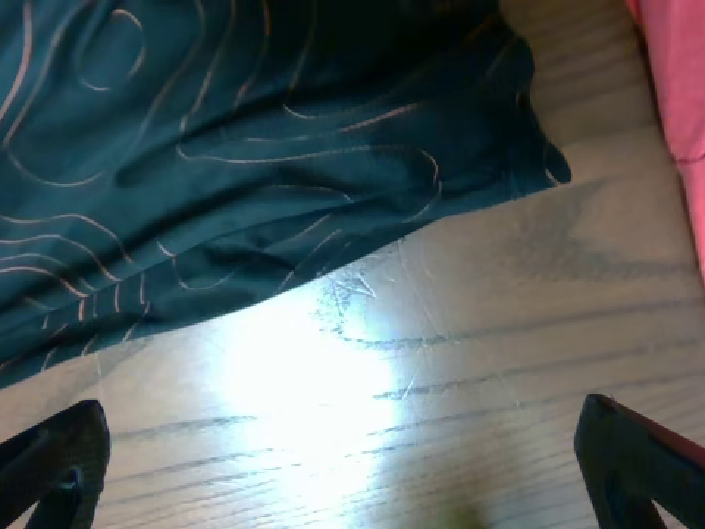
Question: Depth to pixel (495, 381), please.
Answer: Roughly 8.2 in.

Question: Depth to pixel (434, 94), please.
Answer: Roughly 6.9 in.

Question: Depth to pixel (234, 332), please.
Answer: Roughly 8.0 in.

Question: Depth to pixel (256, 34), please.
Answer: Roughly 6.6 in.

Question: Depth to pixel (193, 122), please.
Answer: Roughly 7.0 in.

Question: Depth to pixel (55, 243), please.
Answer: Roughly 7.5 in.

